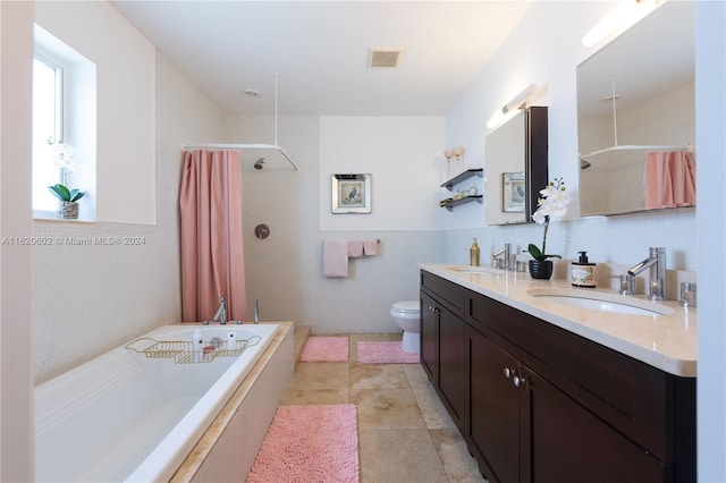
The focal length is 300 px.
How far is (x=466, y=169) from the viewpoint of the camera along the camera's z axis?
8.60 feet

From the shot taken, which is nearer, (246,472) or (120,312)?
(246,472)

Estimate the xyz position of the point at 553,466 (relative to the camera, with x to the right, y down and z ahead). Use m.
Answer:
(0.52, 0.61, 0.81)

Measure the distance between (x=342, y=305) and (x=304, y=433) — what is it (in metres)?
1.64

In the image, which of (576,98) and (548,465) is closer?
(548,465)

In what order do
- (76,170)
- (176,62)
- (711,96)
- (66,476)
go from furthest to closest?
(176,62)
(76,170)
(66,476)
(711,96)

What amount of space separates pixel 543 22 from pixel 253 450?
8.53 feet

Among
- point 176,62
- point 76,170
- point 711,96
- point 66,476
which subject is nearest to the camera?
point 711,96

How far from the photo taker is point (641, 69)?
106 cm

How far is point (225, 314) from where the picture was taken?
7.13 feet

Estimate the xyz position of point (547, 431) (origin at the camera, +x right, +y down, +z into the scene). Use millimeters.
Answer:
(516, 532, 831)

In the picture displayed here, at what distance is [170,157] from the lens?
2.21 m

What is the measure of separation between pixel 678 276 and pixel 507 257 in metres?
0.96

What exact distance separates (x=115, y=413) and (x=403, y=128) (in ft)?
10.4

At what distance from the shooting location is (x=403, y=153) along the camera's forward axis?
10.5 feet

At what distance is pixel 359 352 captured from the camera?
270 centimetres

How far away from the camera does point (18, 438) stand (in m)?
0.34

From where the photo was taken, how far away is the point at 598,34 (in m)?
1.21

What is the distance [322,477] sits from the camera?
1.31 meters

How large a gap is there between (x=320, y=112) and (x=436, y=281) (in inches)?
86.4

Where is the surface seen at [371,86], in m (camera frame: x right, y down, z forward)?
(0.07, -1.33, 2.54)

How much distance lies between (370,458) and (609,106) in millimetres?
1861

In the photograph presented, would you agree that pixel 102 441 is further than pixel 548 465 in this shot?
Yes
